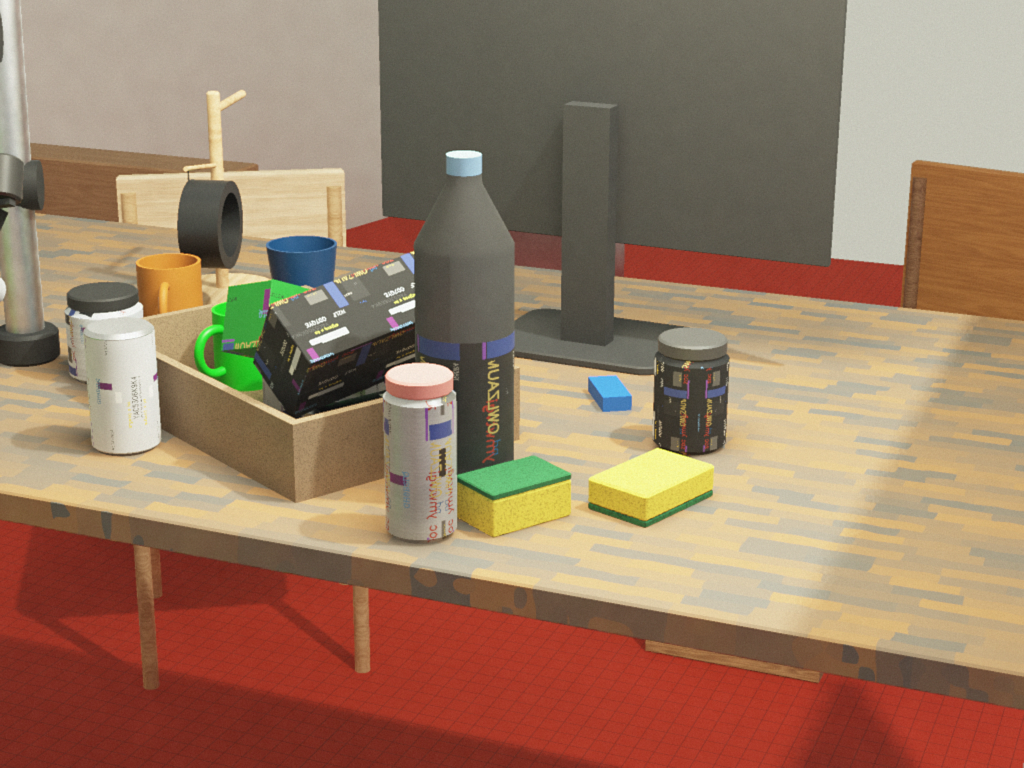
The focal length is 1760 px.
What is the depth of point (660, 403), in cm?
169.2
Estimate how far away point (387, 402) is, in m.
1.47
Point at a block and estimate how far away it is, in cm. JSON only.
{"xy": [609, 393], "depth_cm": 182.1}
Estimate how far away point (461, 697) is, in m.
3.13
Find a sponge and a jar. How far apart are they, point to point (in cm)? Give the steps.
Sponge: pixel (650, 487), depth ≈ 153.9 cm
Jar: pixel (690, 391), depth ≈ 167.0 cm
Difference in the image plane ≈ 9.6 cm
Depth difference = 167.0 − 153.9 = 13.1 cm
Distance = √(difference in the image plane² + depth difference²) = √(9.6² + 13.1²) = 16.2 cm
